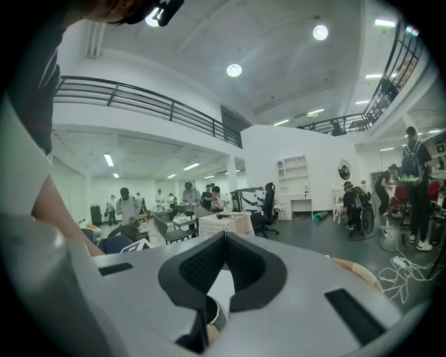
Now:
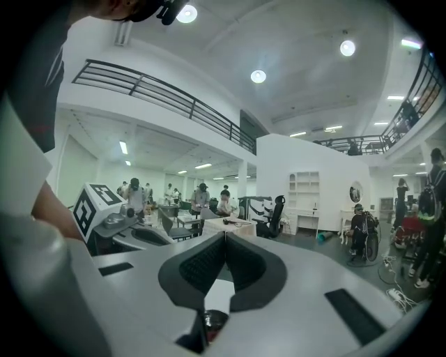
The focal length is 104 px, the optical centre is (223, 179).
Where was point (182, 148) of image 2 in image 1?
[168, 151]
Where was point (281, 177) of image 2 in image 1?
[269, 166]
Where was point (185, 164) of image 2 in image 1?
[173, 168]
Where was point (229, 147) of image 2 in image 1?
[214, 144]
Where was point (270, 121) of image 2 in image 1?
[251, 113]
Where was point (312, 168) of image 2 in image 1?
[298, 153]
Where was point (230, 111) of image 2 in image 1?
[210, 109]
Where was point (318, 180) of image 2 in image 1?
[306, 164]
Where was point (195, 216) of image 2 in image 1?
[190, 217]
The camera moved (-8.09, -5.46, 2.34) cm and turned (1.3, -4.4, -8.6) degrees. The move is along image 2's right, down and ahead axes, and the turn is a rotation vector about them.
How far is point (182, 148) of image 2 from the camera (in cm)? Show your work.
Same point in image 1: (168, 151)
Lens distortion: too large to triangulate
Estimated depth ≈ 382.8 cm
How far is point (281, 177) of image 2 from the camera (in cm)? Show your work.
Same point in image 1: (269, 166)
Lens distortion: too large to triangulate
Estimated depth ≈ 394.2 cm
